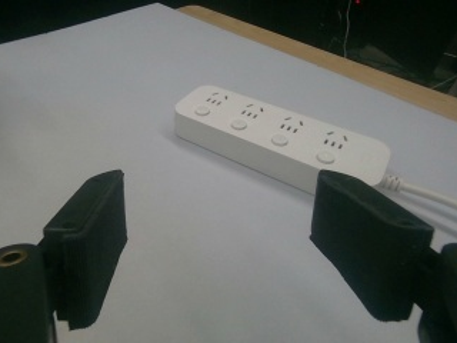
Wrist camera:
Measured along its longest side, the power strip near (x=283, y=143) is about 19.1 centimetres.
